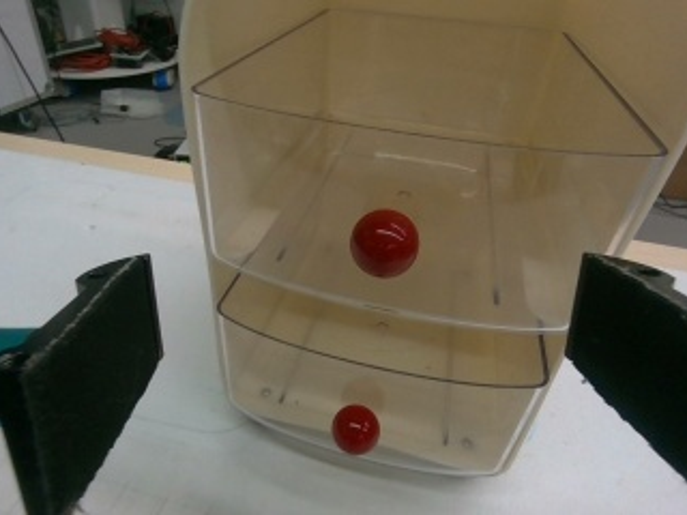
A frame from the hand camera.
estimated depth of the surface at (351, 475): 21 cm
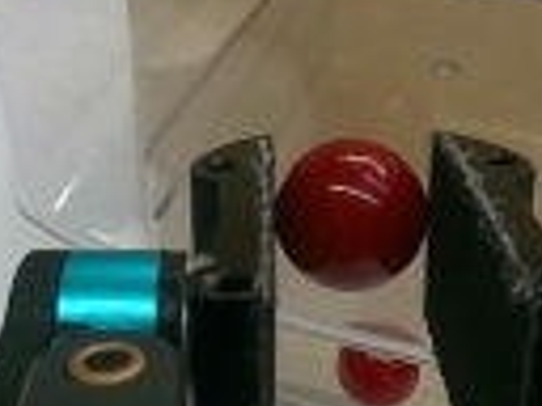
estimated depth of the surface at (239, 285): 8 cm
